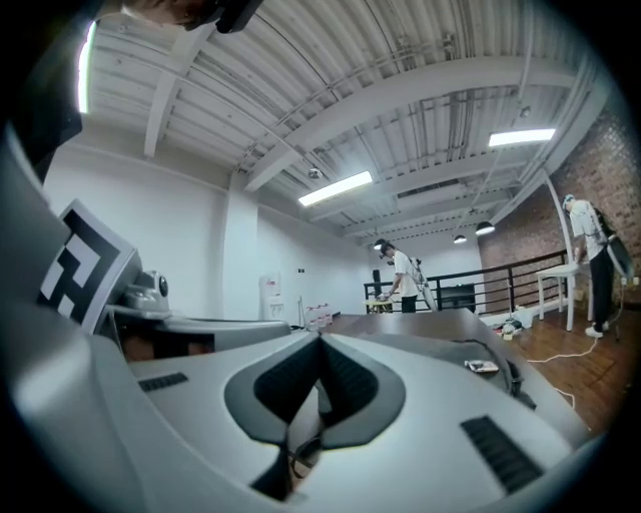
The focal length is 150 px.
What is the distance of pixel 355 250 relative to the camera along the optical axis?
6.193m

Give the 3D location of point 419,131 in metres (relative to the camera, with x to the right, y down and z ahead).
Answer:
(1.568, -1.928, 1.718)

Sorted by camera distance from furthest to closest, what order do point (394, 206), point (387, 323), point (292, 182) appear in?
point (394, 206)
point (292, 182)
point (387, 323)

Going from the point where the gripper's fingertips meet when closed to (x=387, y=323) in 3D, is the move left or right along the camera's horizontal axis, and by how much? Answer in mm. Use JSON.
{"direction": "right", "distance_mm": 507}

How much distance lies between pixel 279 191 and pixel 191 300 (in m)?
2.776

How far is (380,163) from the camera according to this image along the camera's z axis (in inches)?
99.50

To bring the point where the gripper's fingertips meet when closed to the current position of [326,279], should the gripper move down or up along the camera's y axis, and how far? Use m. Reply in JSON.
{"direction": "down", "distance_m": 0.699}

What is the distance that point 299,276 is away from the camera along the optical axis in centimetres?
365.2

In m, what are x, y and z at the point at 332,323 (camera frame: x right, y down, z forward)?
(0.346, 1.953, 4.001)

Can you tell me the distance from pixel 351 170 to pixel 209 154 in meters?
2.590

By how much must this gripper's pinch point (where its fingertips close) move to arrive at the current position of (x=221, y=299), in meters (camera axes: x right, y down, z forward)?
(-1.472, 0.631, 1.883)

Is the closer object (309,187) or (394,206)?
(309,187)

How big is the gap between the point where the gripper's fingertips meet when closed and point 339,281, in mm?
4975

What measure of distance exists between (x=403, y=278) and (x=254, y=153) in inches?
119.42

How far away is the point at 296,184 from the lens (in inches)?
119.12

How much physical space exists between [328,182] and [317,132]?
162.9cm

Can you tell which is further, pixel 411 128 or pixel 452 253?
pixel 452 253

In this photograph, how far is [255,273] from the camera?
8.301ft

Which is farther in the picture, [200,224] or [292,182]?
[292,182]

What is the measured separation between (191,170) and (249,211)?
1231 millimetres

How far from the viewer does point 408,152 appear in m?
2.200

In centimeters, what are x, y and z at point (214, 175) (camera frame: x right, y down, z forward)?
(-182.9, -136.3, 213.7)

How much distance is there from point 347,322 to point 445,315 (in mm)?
3515

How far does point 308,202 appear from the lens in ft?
8.598

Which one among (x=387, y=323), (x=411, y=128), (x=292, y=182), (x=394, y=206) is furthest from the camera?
(x=394, y=206)

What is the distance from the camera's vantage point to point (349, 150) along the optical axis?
2.226 m

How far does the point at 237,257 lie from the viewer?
2.265m
